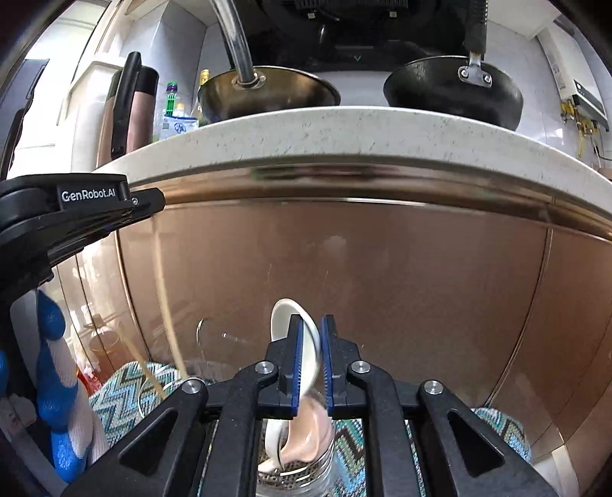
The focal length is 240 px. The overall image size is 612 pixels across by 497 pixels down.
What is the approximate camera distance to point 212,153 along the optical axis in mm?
199

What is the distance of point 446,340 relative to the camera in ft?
0.680

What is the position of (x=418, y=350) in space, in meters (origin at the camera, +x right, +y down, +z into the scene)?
(0.112, 0.095, 0.217)

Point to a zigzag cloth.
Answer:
[122,386]

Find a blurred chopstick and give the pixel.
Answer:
(164,307)

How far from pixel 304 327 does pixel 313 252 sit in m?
0.106

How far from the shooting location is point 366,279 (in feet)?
0.681

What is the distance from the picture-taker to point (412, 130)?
15.7 cm

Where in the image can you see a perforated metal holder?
[291, 476]

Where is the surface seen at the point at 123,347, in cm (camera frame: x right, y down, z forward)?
(-40.6, 18.9, 36.3)

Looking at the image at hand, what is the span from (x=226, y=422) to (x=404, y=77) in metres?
0.497

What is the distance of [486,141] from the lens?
0.141 m

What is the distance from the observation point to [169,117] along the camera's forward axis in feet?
1.407

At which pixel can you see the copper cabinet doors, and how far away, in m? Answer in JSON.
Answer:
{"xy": [363, 275], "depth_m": 0.207}

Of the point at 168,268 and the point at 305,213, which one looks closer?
the point at 305,213

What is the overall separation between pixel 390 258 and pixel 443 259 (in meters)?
0.050

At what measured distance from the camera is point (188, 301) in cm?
26.5

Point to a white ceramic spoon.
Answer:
(287, 317)

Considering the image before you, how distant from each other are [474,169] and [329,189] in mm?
130

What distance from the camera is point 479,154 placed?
14.7 centimetres

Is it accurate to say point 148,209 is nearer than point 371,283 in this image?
Yes

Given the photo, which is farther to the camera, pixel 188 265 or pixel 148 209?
pixel 188 265
